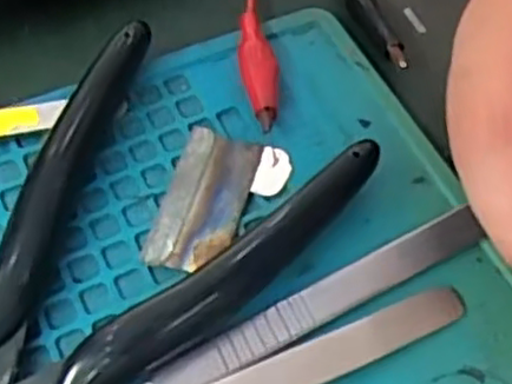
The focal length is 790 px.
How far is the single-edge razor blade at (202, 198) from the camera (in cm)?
18.8
